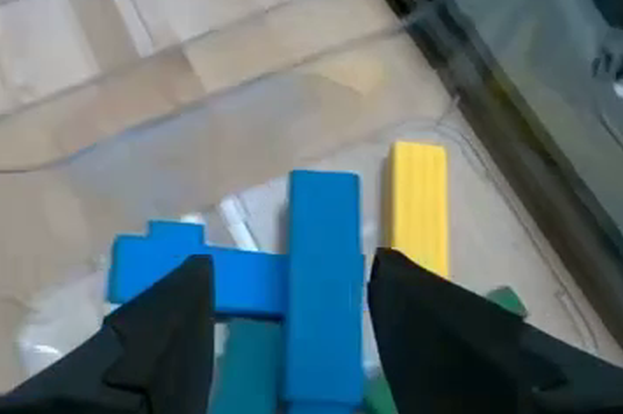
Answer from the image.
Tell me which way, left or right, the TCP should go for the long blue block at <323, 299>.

right

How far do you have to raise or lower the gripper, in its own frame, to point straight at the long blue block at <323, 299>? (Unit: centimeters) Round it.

7 cm down

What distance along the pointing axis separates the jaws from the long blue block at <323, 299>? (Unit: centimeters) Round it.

approx. 10 cm

